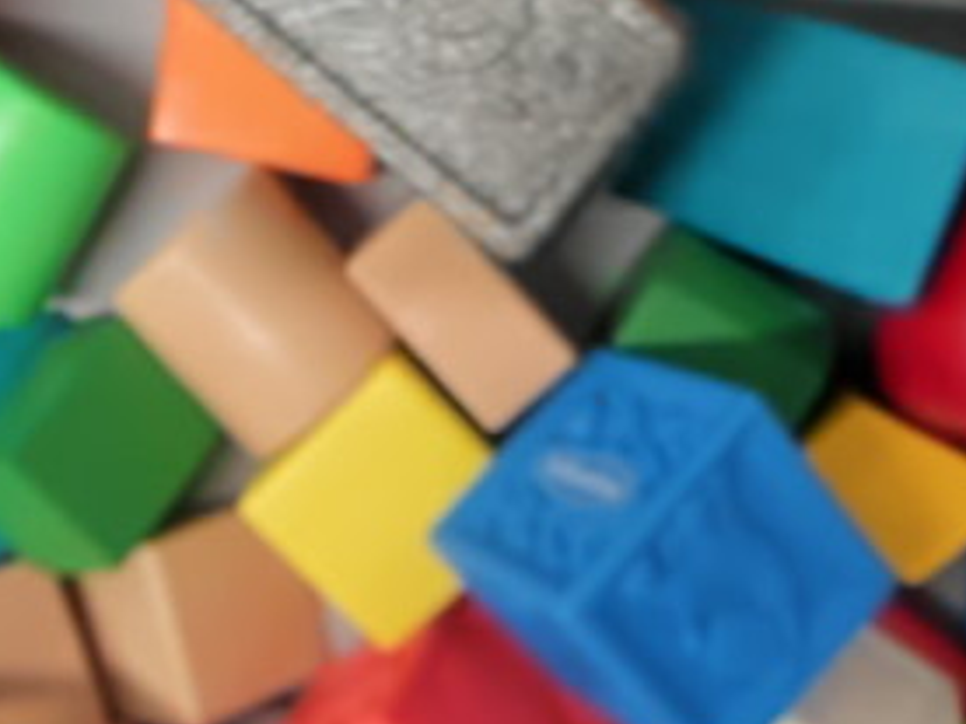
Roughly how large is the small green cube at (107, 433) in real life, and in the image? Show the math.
Actual size ≈ 4.8 cm
Endpoints: (3, 538), (169, 372)
Size in pixels = sqrt((169 - 3)^2 + (538 - 372)^2) = 235 px
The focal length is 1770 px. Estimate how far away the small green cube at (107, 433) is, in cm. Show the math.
Distance = focal length * actual size / size in pixels = 1770 * 4.8 / 235 = 36.2 cm
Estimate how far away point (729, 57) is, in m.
0.35
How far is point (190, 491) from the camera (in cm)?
39.8
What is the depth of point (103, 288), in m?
0.39
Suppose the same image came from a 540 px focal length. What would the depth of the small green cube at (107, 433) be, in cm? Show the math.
Distance = focal length * actual size / size in pixels = 540 * 4.8 / 235 = 11.0 cm
